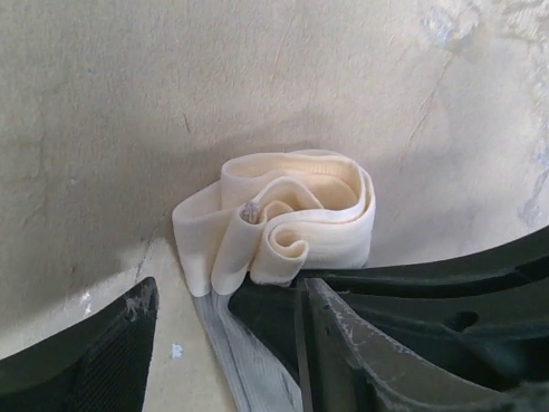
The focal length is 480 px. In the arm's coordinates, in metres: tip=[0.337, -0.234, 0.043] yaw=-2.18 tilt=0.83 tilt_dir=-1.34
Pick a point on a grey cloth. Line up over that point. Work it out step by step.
Grey cloth: pixel (266, 392)
Spot straight below the gripper: (198, 265)
Gap right in the picture ≈ 0.035 m
Gap up in the picture ≈ -0.069 m
Picture right, in the arm's axes = (cos(yaw), sin(yaw)) = (cos(-2.18), sin(-2.18)) = (-0.572, -0.820)
Picture up, in the arm's axes = (-sin(yaw), cos(yaw)) = (0.820, -0.572)
Move = gap right * picture right + gap up * picture up = 0.035 * (-0.572, -0.820) + (-0.069) * (0.820, -0.572) = (-0.077, 0.011) m
Target = tip + move = (0.337, -0.234) + (-0.077, 0.011) = (0.260, -0.223) m
Distance to move = sqrt((-0.077)^2 + 0.011^2) = 0.078 m
Lined up before the move (within 0.02 m)? 0.078 >= 0.02, so no
